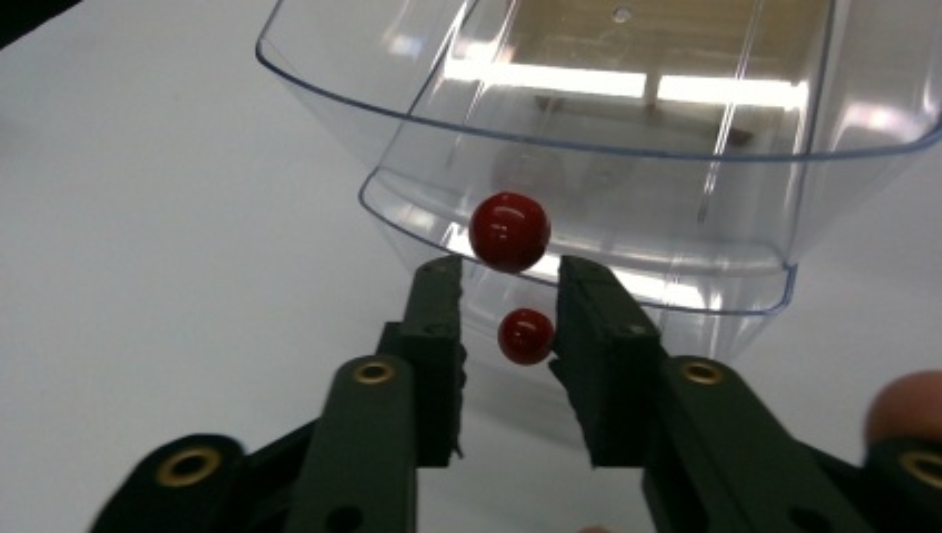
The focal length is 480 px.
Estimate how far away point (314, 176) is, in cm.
26.0
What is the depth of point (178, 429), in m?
0.182
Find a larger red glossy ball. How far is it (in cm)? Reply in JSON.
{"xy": [509, 232], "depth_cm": 10.5}
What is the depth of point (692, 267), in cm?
19.1
